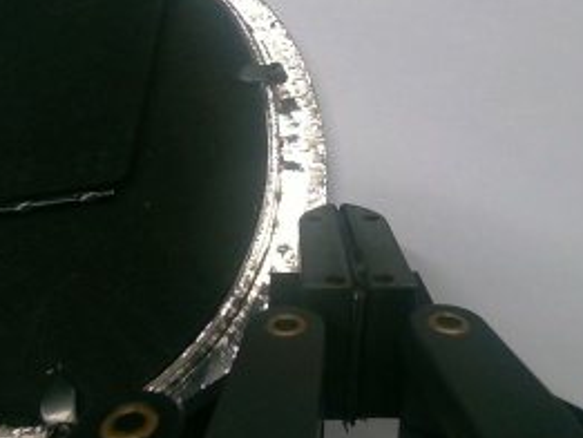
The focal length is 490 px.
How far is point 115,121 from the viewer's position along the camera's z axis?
13.0cm

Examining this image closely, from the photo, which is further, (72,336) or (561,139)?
(561,139)

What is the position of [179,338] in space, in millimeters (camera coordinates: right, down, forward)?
(-23, 24, 99)

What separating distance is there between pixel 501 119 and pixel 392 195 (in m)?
0.043

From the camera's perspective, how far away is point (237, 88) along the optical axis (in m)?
0.129

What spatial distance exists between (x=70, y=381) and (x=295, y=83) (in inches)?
3.65

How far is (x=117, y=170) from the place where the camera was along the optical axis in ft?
0.410

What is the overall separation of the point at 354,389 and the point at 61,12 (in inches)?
5.78

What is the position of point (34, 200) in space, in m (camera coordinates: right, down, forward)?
(-0.067, -0.005, 0.127)

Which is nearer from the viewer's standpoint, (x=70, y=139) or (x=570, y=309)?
(x=570, y=309)

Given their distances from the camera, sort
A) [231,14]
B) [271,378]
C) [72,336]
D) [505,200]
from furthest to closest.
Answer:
[231,14] > [505,200] > [72,336] > [271,378]

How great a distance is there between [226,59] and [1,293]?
8.3cm

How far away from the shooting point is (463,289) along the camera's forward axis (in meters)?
0.116

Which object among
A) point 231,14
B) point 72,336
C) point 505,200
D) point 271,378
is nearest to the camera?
point 271,378

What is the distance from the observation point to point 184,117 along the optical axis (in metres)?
0.127

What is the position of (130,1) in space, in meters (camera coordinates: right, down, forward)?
(-0.050, -0.068, 0.150)

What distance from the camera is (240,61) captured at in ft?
0.444

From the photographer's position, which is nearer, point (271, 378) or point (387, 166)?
point (271, 378)

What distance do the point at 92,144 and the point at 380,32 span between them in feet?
0.318

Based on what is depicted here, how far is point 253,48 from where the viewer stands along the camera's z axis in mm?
140

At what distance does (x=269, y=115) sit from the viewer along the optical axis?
12.1 centimetres

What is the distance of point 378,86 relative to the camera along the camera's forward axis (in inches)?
5.79

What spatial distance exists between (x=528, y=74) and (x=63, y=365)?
14.9 cm
